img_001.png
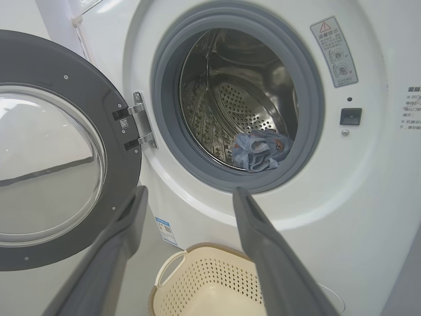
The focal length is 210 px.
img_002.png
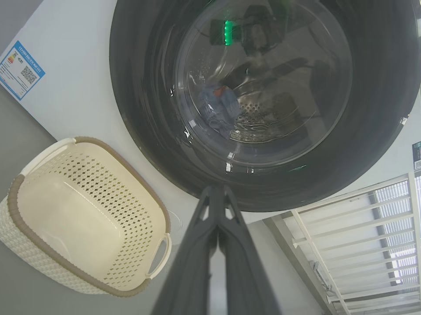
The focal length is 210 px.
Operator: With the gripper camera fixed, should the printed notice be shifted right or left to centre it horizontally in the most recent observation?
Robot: right
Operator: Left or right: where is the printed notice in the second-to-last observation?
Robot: right
